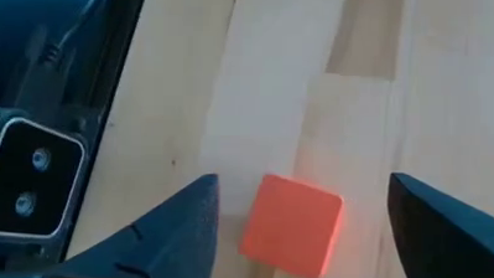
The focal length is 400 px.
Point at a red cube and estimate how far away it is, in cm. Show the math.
Pixel: (294, 225)
Opposite edges: (251, 212), (336, 241)
Size in pixels = sqrt((336 - 251)^2 + (241 - 212)^2) = 90 px
True size ≈ 3.1 cm
Distance from the camera = focal length * true size / size in pixels = 400 * 3.1 / 90 = 13.8 cm
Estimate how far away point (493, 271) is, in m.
0.06
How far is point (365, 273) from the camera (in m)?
0.15
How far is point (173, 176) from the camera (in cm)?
17.9
